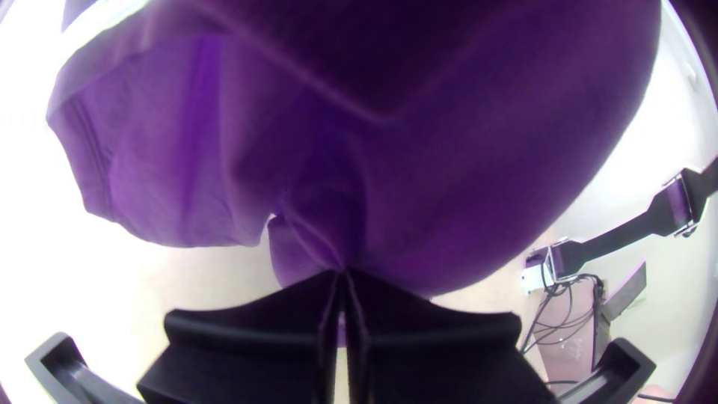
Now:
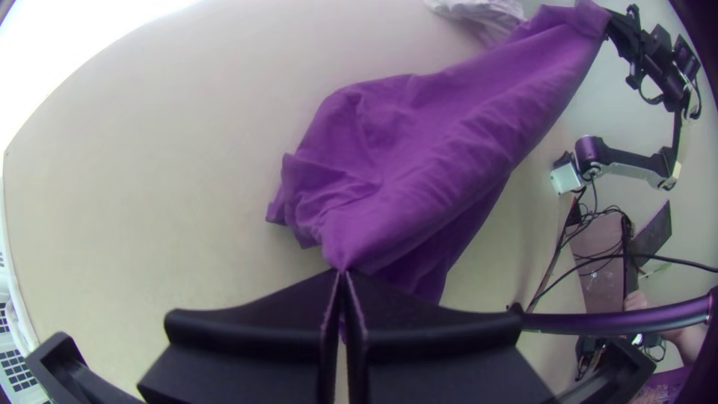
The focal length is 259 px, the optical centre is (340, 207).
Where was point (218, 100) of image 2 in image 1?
[144, 241]
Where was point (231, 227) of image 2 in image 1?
hidden
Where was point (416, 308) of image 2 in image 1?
on the gripper
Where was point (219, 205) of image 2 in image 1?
hidden
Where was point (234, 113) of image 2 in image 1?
[162, 262]
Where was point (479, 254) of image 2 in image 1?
hidden
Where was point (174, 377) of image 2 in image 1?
on the gripper
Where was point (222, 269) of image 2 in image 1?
out of view
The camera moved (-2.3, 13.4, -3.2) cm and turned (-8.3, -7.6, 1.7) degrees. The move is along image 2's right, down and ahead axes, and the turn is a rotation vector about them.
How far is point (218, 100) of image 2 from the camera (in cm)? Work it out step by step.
In image 1: (144, 241)
Lens distortion: too large to triangulate
Estimated depth ≈ 26.1 cm
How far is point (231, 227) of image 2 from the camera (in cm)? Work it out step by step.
In image 1: hidden, so can't triangulate
Estimated depth ≈ 23.4 cm
